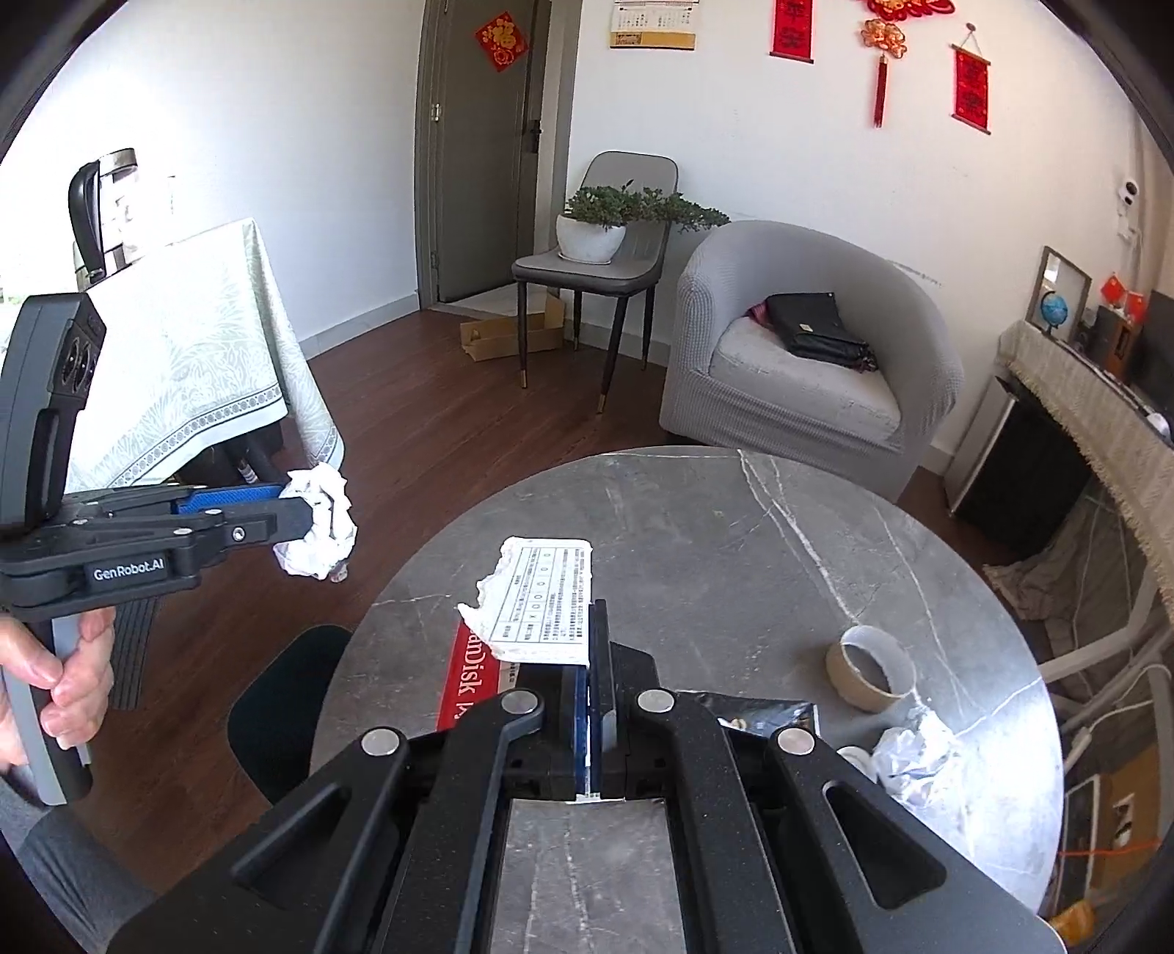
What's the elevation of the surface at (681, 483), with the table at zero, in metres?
~0.000 meters
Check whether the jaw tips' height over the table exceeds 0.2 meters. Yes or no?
no
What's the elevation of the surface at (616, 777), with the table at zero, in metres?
~0.126 meters
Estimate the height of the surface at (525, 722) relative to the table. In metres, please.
~0.126 meters
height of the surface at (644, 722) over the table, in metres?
~0.127 meters
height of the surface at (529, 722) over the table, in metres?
~0.126 meters
